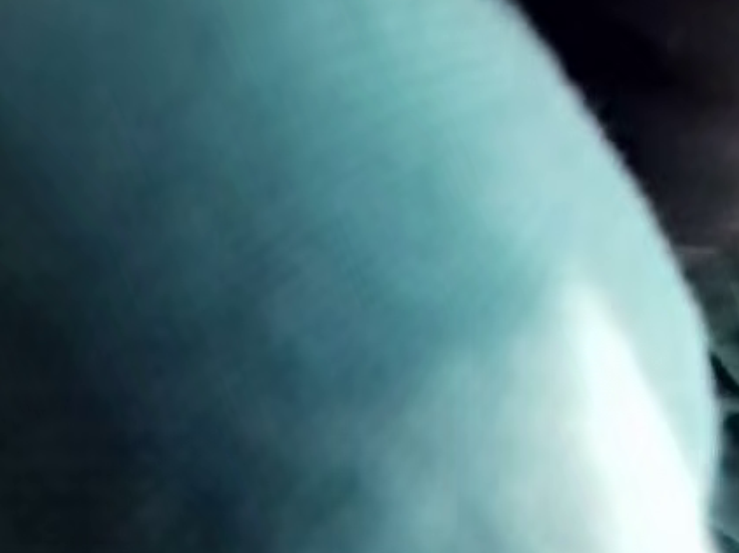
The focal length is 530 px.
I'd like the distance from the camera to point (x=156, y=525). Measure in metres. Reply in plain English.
From where the picture was taken, point (x=156, y=525) is about 0.026 metres away.
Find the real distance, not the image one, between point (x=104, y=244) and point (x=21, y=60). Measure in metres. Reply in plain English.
The direct distance between point (x=104, y=244) and point (x=21, y=60) works out to 0.013 metres.
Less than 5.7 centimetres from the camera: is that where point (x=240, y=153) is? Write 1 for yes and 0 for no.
1
